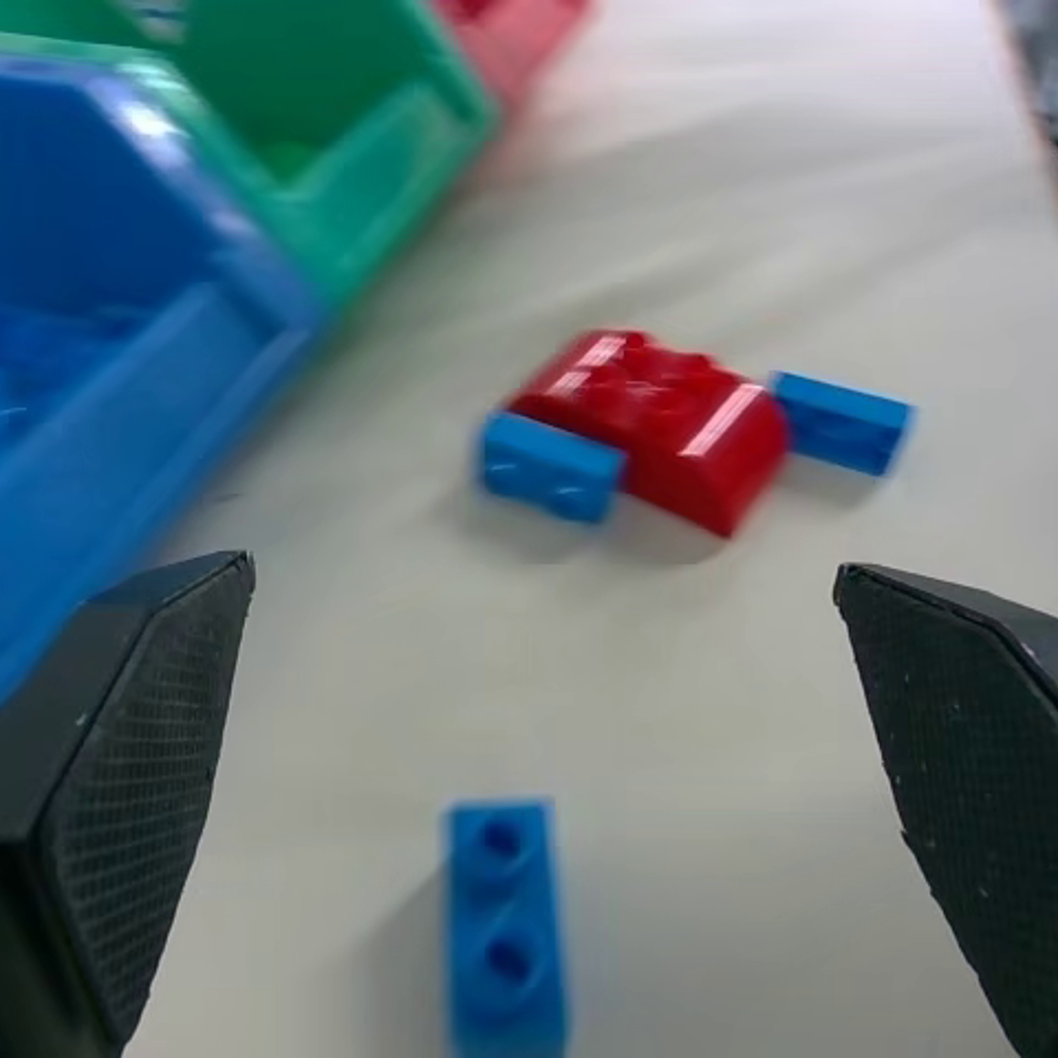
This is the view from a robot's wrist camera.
From the camera's viewpoint, would 'go right of the small blue block near (x=536, y=463)' be a good hint for finding the green block near (x=349, y=144)?

no

If a vertical line is drawn on the image halfway between the green block near (x=349, y=144) and the red block near (x=702, y=435), is the green block near (x=349, y=144) to its left or right?

left

After rotating the frame by 180°, which direction from the small blue block near (x=536, y=463), right or left, would you look to find the red block near (x=702, y=435)?

left

